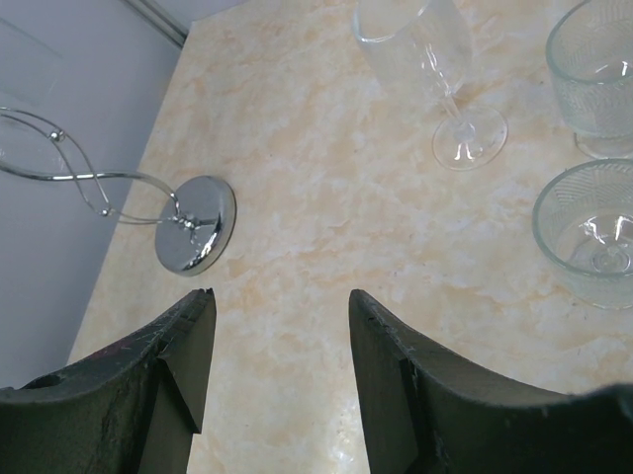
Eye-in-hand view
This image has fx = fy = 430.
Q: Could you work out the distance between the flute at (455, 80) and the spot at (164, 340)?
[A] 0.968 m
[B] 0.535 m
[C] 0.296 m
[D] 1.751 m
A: [C]
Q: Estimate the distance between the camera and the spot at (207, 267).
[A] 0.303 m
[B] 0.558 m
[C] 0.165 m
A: [B]
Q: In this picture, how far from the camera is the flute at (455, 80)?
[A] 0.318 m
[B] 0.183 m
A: [A]
